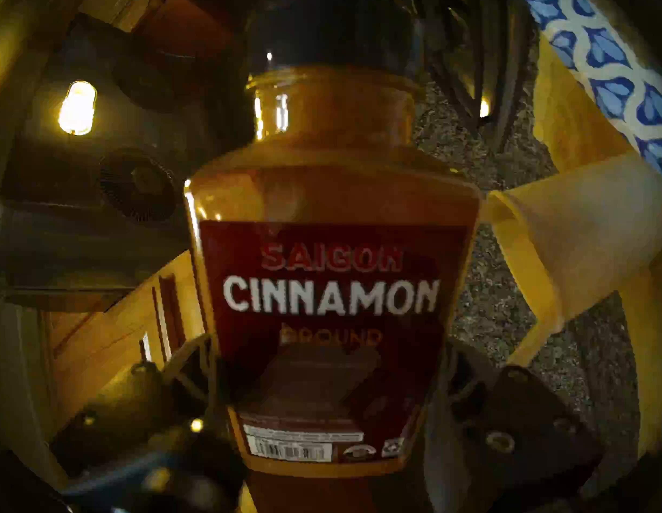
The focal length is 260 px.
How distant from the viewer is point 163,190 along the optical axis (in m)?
0.604

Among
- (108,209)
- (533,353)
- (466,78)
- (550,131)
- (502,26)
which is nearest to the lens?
(533,353)

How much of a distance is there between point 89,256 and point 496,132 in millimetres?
722

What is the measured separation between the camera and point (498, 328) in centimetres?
41.9

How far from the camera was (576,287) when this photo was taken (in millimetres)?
104

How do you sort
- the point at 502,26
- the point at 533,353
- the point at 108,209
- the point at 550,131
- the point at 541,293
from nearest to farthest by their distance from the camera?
the point at 533,353, the point at 541,293, the point at 502,26, the point at 550,131, the point at 108,209

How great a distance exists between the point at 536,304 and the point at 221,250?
18.5 cm

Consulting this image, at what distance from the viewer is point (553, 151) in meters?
0.225

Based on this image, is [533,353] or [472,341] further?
[472,341]

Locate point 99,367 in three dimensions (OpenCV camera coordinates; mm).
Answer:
(-480, 231, 454)

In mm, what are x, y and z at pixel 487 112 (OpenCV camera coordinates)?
(219, -200, 332)

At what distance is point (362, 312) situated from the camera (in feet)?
0.232

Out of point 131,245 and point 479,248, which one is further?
point 131,245

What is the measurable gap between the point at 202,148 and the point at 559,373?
0.993 meters

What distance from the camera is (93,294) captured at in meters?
0.408

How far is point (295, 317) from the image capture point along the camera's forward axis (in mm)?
71

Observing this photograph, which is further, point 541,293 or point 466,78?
point 466,78

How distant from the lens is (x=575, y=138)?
17.8 cm

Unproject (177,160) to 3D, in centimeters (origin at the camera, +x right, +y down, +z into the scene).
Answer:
(-42.4, -26.5, 67.9)

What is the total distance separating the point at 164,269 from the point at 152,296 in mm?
46

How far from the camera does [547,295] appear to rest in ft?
0.485

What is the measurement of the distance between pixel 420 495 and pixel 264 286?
0.619 m

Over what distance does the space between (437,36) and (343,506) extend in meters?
0.767
